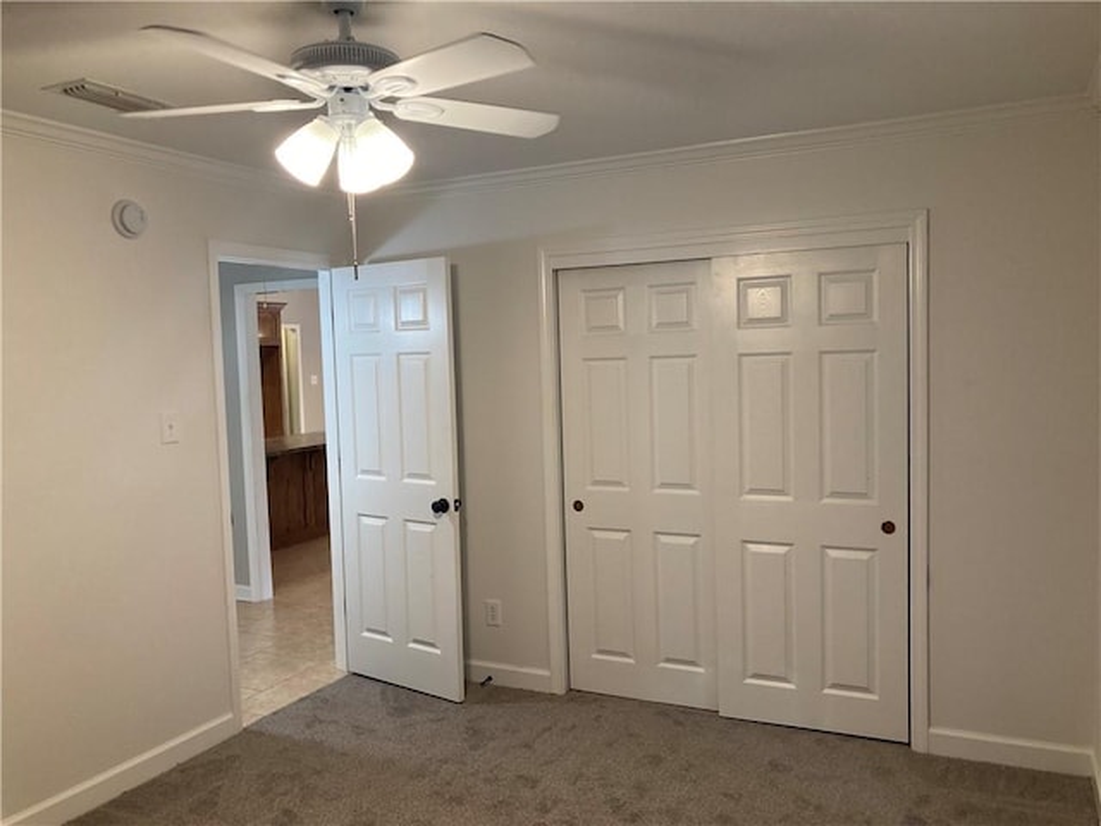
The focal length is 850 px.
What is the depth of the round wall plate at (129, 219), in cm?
310.5
